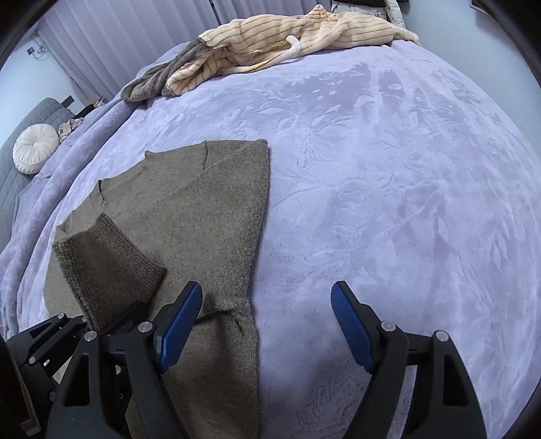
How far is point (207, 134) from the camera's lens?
23.9 centimetres

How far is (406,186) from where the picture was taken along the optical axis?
14.3cm

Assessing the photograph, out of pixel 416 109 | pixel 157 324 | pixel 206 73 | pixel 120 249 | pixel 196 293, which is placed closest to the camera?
pixel 157 324

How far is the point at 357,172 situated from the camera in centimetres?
16.4

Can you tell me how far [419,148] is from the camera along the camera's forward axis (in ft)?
0.496

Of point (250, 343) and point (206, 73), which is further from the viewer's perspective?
point (206, 73)

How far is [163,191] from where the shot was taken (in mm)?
214

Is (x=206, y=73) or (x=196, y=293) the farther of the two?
(x=206, y=73)

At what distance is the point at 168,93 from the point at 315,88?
13.18 inches

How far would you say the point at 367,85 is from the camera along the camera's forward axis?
0.212m

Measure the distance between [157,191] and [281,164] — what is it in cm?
14.5

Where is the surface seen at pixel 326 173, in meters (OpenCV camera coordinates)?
(0.053, -0.050, 0.172)

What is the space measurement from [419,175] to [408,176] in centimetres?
1.2

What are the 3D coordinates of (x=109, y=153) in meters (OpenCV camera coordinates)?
(-0.348, -0.175, 0.346)

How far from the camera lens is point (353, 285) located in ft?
0.413

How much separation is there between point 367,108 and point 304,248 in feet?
0.617

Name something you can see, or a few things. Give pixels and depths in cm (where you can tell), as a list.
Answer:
- grey sofa (10, 188)
- round white cushion (35, 152)
- grey-brown garment (158, 78): 36.2 cm

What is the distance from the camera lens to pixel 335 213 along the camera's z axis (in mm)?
154
